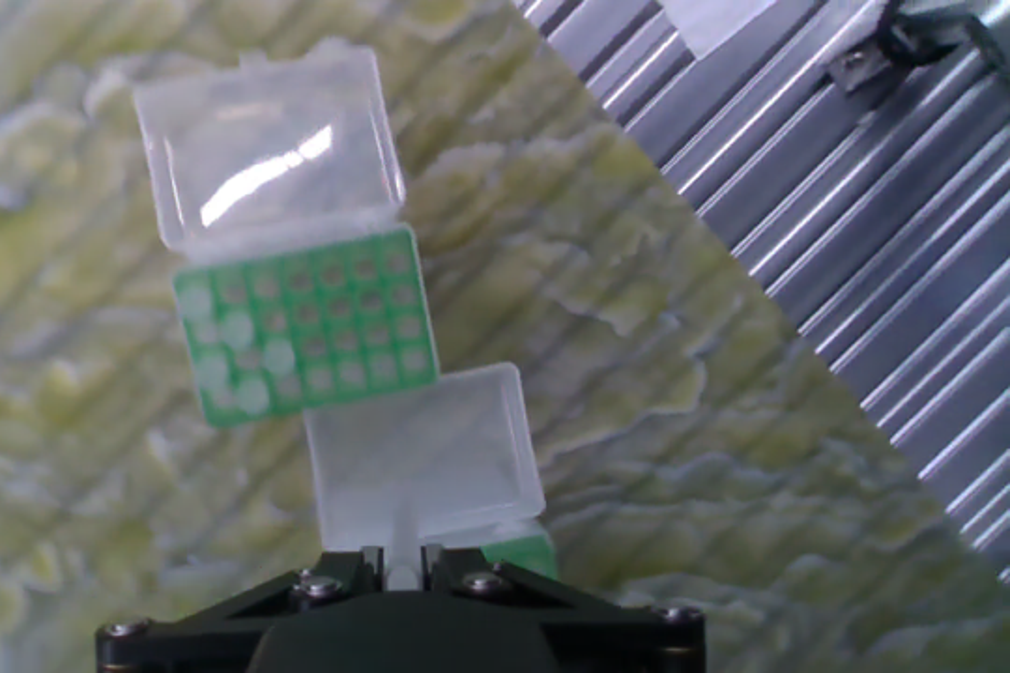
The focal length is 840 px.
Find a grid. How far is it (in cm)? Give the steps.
Position in the image: (305, 320)
Endpoints: (190, 350), (425, 306)
Apparent span = √((425 - 190)² + (350 - 306)²) = 239 px
True span ≈ 12.1 cm
Depth = focal length × true span / apparent span = 840 × 12.1 / 239 = 42.5 cm
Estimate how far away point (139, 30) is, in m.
0.522
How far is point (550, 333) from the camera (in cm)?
58.9
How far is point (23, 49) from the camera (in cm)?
51.7
